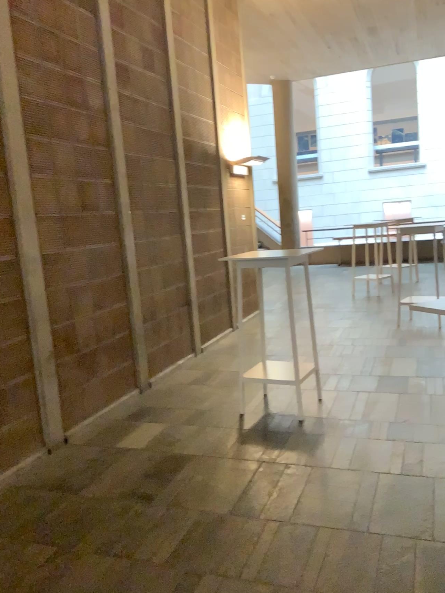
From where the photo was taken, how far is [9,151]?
11.0 feet

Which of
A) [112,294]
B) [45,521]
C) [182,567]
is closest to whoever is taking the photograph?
[182,567]

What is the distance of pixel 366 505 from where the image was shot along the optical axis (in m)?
2.72

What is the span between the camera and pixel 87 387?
13.6ft

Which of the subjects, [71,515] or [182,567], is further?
[71,515]

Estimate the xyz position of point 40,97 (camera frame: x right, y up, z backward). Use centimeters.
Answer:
(-122, 133, -369)

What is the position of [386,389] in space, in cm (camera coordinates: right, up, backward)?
(130, -74, -437)

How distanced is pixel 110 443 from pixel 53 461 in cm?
40

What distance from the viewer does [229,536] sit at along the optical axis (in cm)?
254

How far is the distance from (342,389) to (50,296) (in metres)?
2.35

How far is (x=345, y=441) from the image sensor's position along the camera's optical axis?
349 cm

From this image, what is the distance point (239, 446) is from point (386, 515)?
1134mm

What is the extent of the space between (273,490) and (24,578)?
1.27 meters

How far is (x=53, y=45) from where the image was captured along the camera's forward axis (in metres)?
3.83

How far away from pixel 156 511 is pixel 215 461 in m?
0.60

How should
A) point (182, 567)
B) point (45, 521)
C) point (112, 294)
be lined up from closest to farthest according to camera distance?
point (182, 567) → point (45, 521) → point (112, 294)

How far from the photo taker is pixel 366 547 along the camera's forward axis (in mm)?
2390

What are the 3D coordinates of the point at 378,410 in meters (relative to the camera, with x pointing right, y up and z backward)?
(1.12, -0.82, -3.96)

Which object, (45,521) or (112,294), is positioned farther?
(112,294)

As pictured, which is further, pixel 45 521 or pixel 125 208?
pixel 125 208

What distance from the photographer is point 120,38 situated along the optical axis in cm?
481

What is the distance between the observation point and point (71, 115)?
13.2 ft

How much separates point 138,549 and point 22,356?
151 cm
